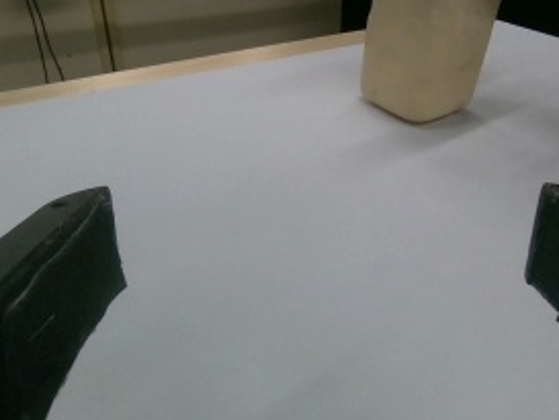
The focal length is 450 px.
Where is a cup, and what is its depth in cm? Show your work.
Position in the image: (428, 42)
Endpoints: (364, 36), (484, 55)
Size in the image = √((484 − 364)² + (55 − 36)²) = 121 px
True size ≈ 9.7 cm
Depth = focal length × true size / size in the image = 450 × 9.7 / 121 = 36.1 cm
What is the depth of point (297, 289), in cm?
22.3
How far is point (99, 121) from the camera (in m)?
0.36
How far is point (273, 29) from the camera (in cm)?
178.0
